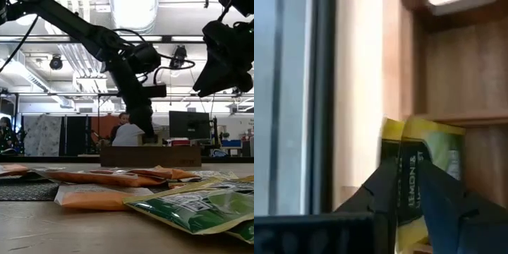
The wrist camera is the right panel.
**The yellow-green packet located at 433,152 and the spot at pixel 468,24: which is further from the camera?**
the spot at pixel 468,24

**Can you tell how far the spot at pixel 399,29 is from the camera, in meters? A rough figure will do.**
0.21m

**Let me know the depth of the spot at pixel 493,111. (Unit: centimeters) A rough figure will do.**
16cm

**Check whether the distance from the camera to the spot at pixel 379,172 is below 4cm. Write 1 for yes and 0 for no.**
0

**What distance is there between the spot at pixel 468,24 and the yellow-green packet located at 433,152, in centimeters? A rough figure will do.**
11cm

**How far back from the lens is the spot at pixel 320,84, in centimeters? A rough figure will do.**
23cm

